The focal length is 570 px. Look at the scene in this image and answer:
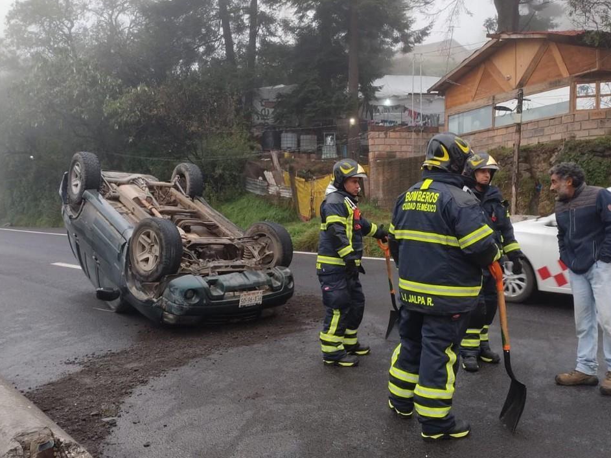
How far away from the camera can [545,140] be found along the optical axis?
17.2m

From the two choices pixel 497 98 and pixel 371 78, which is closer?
pixel 497 98

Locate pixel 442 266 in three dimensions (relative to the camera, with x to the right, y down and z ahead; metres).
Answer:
(0.81, 0.22, 3.32)

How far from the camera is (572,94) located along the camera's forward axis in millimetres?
16900

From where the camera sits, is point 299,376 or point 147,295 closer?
point 299,376

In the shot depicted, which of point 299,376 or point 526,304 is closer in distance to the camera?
point 299,376

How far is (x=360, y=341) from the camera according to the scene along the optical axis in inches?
217

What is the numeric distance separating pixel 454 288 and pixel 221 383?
2133 millimetres

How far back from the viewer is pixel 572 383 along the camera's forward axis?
4.19 meters

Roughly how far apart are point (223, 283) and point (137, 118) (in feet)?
64.8

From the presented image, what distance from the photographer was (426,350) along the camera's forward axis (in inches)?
132

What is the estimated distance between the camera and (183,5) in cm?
2765

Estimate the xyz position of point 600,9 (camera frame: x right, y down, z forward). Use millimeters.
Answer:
(7585, -5638, 14428)

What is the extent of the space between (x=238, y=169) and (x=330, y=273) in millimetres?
19571

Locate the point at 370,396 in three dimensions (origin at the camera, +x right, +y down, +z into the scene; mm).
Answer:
(476, 1215, 4119)

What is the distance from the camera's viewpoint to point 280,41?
90.3 feet

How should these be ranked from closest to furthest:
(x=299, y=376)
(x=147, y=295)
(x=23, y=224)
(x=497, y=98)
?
(x=299, y=376)
(x=147, y=295)
(x=497, y=98)
(x=23, y=224)

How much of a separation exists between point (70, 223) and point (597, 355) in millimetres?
6253

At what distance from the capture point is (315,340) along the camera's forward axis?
5.65m

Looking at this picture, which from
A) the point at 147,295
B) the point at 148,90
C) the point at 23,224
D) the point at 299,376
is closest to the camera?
the point at 299,376

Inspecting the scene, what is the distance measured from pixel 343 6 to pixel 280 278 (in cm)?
2040

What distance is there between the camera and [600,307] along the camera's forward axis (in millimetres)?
4096

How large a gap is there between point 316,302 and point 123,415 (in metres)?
3.87
